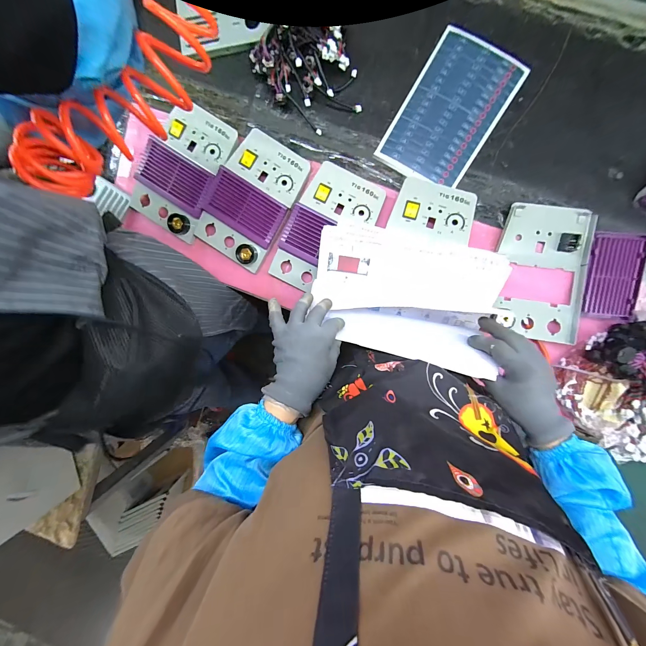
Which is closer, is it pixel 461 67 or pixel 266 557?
pixel 266 557

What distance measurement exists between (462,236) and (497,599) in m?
0.484

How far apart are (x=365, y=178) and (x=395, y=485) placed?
1.702 ft

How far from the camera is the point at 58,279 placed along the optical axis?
29.9 cm

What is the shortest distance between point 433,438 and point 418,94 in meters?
0.591

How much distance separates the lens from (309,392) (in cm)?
35.2

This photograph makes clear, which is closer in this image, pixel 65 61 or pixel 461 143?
pixel 65 61

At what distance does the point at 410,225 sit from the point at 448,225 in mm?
67

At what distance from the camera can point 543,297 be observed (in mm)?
507

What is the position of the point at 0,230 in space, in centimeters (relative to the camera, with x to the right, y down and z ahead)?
(-28.4, -8.1, 24.0)

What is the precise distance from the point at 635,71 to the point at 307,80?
561 mm

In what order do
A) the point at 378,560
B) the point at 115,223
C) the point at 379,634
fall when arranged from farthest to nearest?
1. the point at 115,223
2. the point at 378,560
3. the point at 379,634

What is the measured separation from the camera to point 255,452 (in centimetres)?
31.1

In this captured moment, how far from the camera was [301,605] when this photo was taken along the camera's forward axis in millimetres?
146

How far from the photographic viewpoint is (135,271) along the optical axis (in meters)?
0.399

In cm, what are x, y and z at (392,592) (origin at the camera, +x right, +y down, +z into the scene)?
(3.6, 14.1, 14.3)

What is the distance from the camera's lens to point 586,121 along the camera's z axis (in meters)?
0.480

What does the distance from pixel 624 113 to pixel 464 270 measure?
40.7cm

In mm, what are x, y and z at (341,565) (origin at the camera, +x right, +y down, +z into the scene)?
(11, 140, 157)

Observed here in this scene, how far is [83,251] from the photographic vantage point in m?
0.313

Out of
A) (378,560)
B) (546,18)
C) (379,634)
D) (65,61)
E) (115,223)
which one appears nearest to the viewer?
(379,634)

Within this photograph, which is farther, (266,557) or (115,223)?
(115,223)

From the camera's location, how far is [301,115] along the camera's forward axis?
0.529 m
